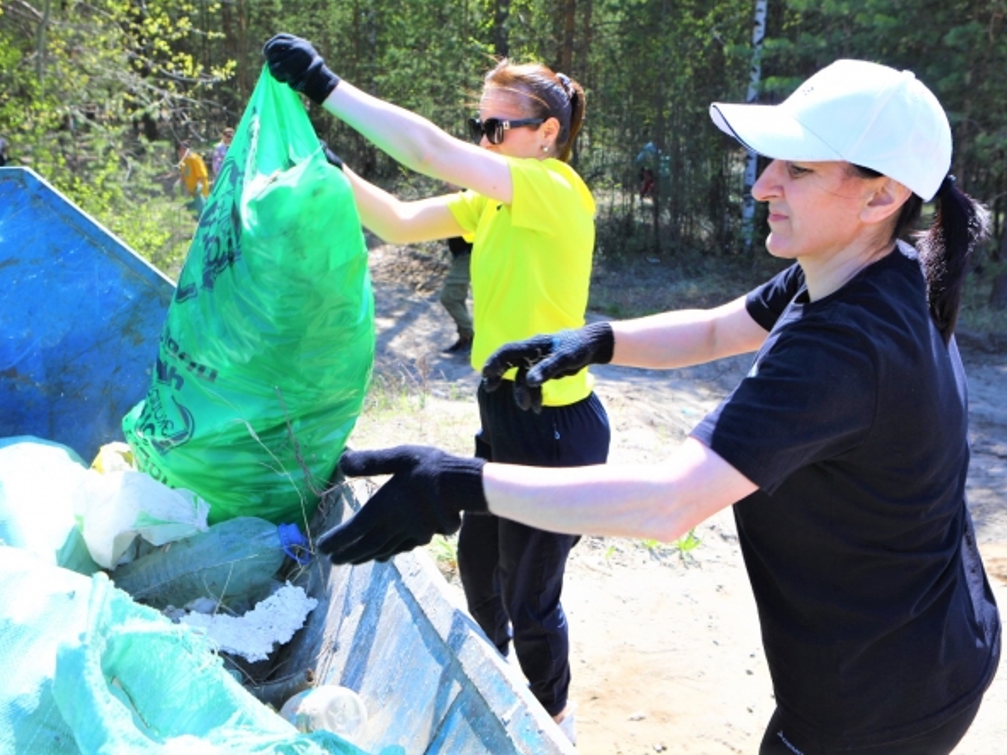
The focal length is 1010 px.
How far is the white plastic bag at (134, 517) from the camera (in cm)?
243.4
